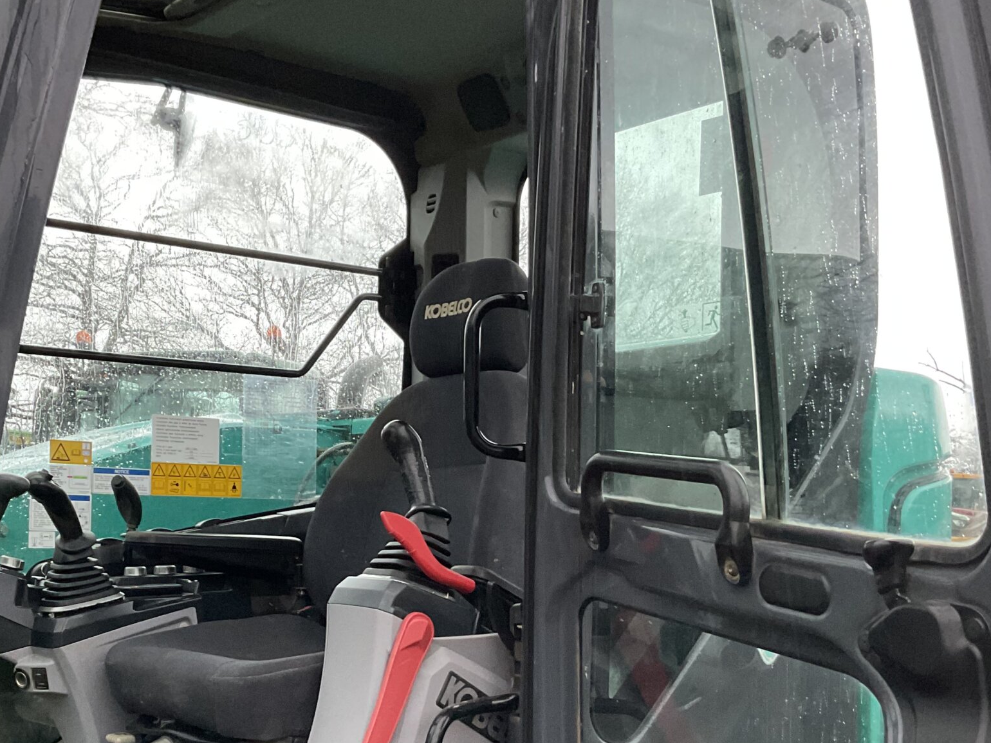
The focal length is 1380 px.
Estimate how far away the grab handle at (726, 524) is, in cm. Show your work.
Opposite edges: (580, 498), (749, 525)
Physical size ≈ 20.2 cm
Size in the image = √((749 − 580)² + (525 − 498)²) = 171 px
Distance from the camera = focal length × physical size / size in the image = 1380 × 20.2 / 171 = 163.0 cm
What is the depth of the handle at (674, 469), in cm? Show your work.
Opposite edges: (580, 517), (749, 517)
Physical size ≈ 20.1 cm
Size in the image = 749 − 580 = 169 px
Distance from the camera = focal length × physical size / size in the image = 1380 × 20.1 / 169 = 164.1 cm
